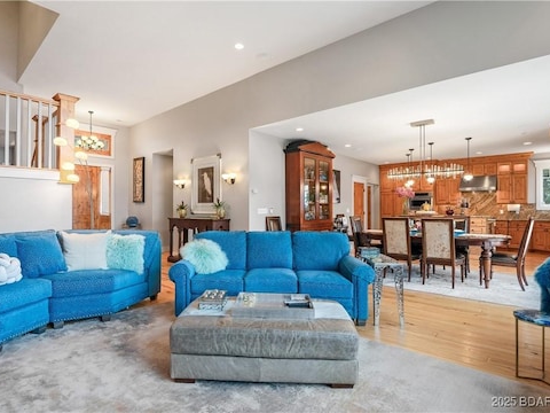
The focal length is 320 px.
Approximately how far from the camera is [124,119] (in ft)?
25.1

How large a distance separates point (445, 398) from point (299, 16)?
392cm

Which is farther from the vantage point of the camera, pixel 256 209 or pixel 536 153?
pixel 536 153

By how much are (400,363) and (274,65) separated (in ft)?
15.0

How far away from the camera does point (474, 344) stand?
273 cm

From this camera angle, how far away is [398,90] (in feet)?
13.1

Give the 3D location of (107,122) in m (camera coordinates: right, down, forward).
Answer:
(-4.14, -2.07, 7.73)

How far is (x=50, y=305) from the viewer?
2.91m

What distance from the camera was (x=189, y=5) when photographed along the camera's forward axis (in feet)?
11.5

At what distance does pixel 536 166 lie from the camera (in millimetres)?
8762

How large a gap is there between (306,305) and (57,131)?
4.10m

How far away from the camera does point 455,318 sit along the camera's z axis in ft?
11.1

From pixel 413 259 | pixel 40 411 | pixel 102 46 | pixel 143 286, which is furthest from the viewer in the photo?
pixel 413 259

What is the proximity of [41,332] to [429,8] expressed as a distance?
17.1 feet

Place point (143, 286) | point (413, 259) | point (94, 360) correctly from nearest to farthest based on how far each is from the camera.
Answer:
point (94, 360)
point (143, 286)
point (413, 259)

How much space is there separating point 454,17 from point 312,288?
129 inches

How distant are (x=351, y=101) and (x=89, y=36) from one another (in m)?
3.55

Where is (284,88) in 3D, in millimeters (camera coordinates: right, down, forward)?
(144, -1881, 5151)

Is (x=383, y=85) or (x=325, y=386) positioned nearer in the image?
(x=325, y=386)

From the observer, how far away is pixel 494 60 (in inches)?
132

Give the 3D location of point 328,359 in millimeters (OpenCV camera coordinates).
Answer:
(324, 945, 1998)

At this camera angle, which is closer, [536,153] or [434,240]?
[434,240]

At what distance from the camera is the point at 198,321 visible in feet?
6.77
